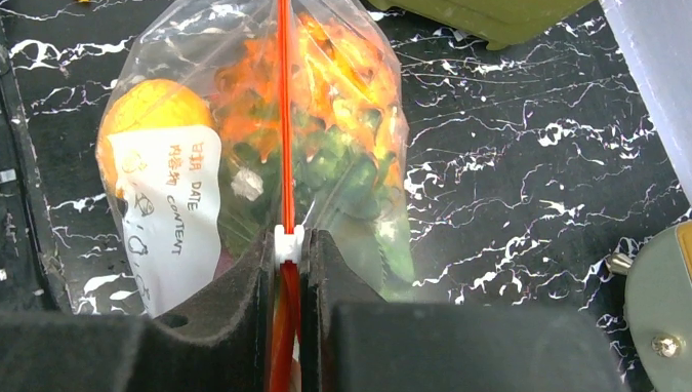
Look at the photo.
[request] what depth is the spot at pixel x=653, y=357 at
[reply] It's 468 millimeters away.
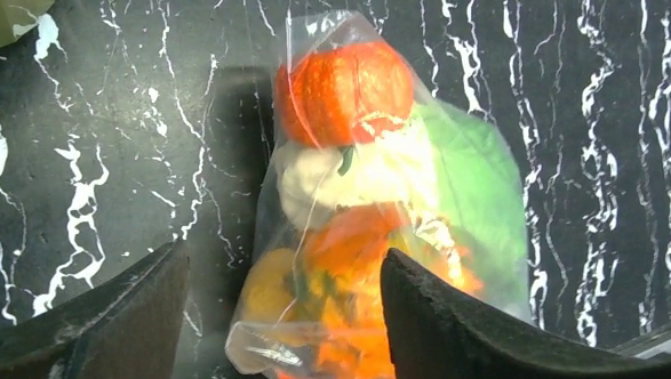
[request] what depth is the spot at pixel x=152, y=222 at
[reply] It's 304 millimeters away.
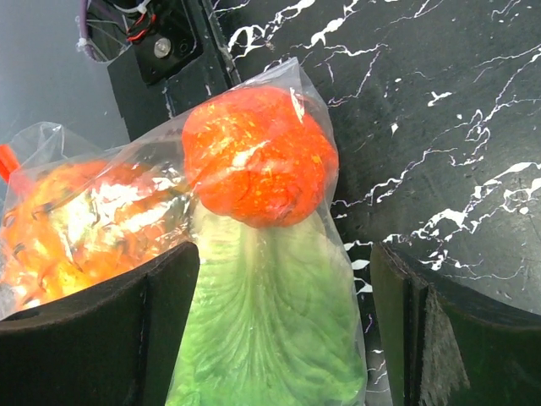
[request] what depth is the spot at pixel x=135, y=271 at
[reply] It's 114 millimeters away.
